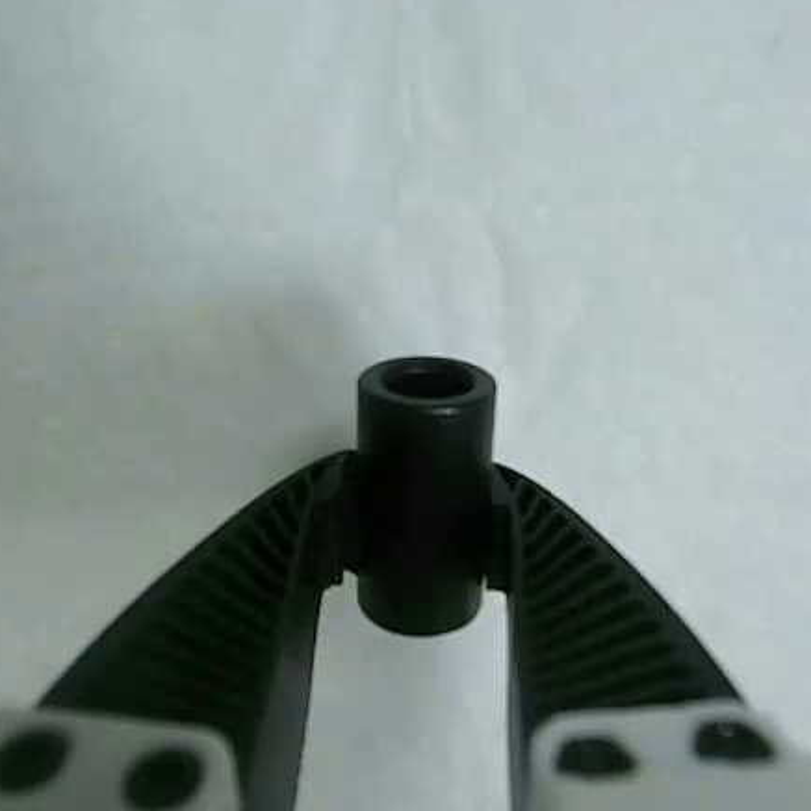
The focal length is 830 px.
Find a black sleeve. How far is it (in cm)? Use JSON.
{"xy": [427, 457], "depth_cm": 12.1}
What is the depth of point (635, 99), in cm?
14.6
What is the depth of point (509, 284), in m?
0.149
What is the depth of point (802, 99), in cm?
14.7
